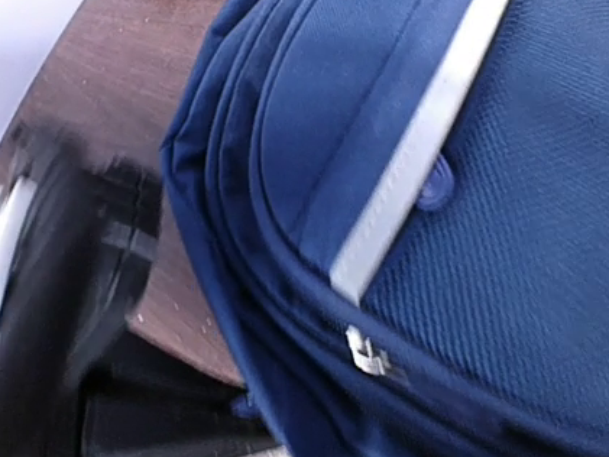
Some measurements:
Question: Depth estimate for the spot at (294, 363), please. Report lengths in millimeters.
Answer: Somewhere near 149 millimeters.

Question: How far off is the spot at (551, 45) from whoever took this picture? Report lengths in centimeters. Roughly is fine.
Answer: Looks like 14 centimeters.

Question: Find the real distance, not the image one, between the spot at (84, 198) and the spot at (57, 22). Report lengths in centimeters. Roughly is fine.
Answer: My estimate is 55 centimeters.

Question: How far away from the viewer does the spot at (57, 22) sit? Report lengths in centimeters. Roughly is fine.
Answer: It's 50 centimeters away.

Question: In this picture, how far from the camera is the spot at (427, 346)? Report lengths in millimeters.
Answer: Approximately 133 millimeters.

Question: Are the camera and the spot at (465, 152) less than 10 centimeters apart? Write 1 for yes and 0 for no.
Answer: 0

